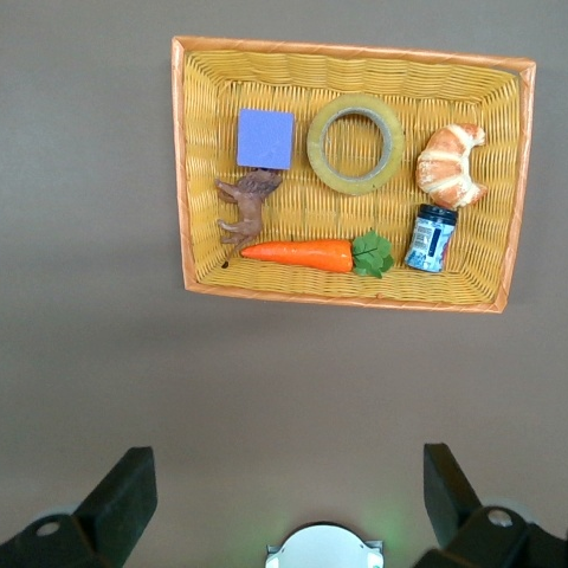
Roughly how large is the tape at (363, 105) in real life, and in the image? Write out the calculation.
True span ~ 11.3 cm
Edge pixels: (314, 171), (396, 117)
Apparent span = sqrt((396 - 314)**2 + (171 - 117)**2) = 98 px
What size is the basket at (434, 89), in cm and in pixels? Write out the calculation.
True span ~ 39.7 cm
Edge pixels: (176, 163), (524, 187)
Apparent span = sqrt((524 - 176)**2 + (187 - 163)**2) = 349 px
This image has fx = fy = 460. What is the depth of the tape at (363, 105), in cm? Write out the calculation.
Depth = focal length * true span / apparent span = 460 * 11.3 / 98 = 53.0 cm
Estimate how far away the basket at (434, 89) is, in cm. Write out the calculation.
Depth = focal length * true span / apparent span = 460 * 39.7 / 349 = 52.3 cm
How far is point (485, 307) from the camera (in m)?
0.566
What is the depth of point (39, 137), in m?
0.574
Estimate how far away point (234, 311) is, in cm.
62.8
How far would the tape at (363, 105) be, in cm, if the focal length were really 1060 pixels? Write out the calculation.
Depth = focal length * true span / apparent span = 1060 * 11.3 / 98 = 122.2 cm
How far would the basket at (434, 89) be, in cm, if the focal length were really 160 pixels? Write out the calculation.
Depth = focal length * true span / apparent span = 160 * 39.7 / 349 = 18.2 cm
